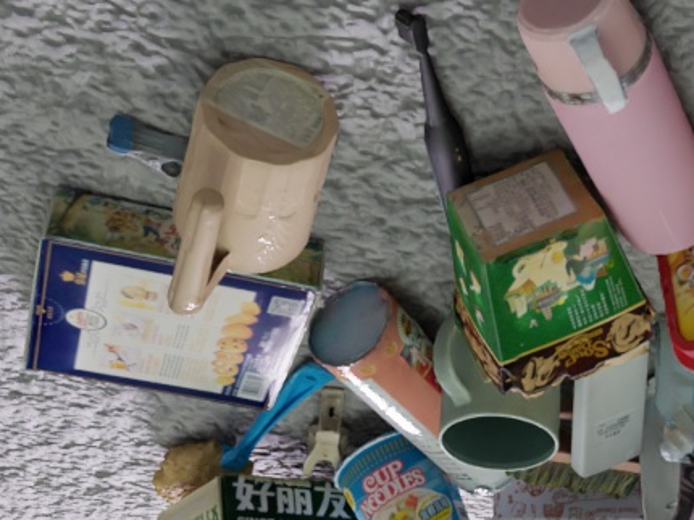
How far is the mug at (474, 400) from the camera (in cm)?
102.6
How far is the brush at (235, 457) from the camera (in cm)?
120.1
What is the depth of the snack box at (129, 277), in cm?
102.9
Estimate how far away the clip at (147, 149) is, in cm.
90.2
